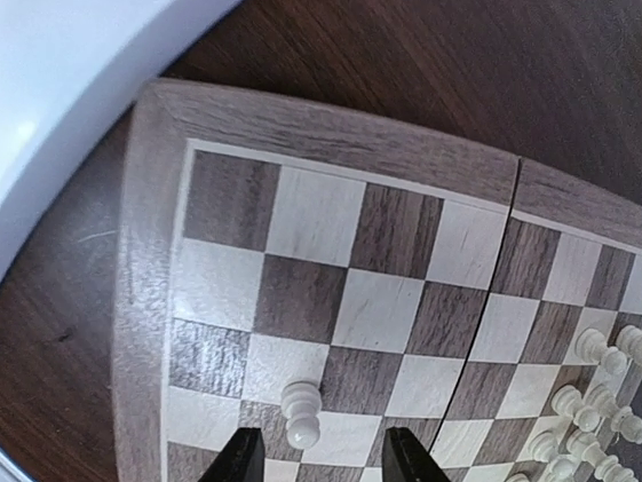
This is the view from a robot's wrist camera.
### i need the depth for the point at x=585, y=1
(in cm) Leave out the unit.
14.8

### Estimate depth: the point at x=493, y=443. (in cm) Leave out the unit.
16.2

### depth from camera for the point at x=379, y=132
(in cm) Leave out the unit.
12.8

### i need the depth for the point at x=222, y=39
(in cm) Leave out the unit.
13.9

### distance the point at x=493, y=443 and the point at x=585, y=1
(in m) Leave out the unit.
0.237

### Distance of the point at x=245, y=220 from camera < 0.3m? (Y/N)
Y

